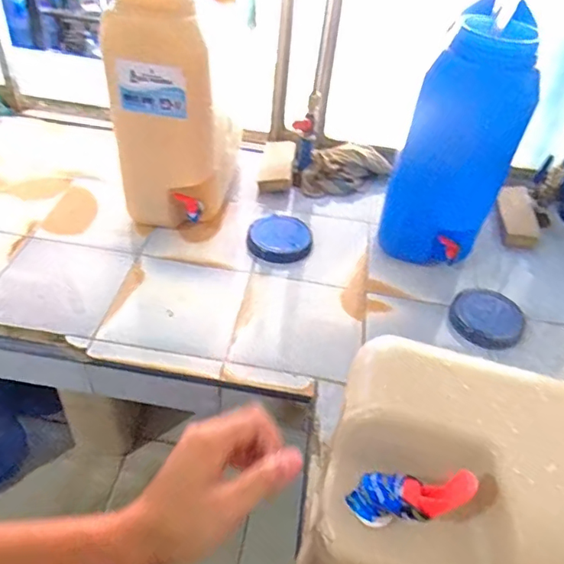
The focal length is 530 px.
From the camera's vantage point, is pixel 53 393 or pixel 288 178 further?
pixel 53 393

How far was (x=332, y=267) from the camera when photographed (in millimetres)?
1131

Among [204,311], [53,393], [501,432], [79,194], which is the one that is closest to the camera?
[501,432]

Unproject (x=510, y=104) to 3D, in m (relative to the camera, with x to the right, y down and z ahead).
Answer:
(0.333, -0.259, 0.769)

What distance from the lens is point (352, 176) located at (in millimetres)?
1120

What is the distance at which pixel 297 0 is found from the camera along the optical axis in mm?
1000

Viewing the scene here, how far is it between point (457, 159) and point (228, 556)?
1150 millimetres

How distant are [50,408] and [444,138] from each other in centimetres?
130.1

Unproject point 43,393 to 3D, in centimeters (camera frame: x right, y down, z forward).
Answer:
(-67.3, 31.3, 148.7)

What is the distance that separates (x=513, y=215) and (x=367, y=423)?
853 millimetres

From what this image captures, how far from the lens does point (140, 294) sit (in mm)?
848

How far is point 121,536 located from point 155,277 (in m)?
0.572

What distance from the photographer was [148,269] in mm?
889

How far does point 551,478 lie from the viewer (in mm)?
328

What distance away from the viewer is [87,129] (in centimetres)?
129.5

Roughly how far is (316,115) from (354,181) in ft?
0.536

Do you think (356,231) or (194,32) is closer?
(194,32)

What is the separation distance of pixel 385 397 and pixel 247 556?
1206 mm

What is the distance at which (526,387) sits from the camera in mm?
380

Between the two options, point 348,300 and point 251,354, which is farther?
point 348,300

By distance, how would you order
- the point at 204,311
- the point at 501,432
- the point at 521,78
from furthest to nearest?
1. the point at 204,311
2. the point at 521,78
3. the point at 501,432

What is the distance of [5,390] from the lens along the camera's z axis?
1.433m

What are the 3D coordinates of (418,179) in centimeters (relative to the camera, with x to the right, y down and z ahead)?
(22.7, -17.1, 87.7)
